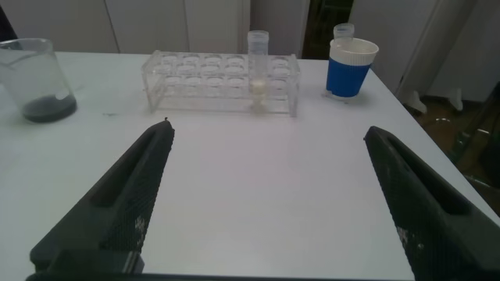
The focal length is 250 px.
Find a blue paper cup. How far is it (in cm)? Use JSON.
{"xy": [353, 54], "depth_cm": 39.4}
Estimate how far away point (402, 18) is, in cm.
132.9
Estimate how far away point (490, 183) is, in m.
1.138
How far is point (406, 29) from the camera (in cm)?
135.1
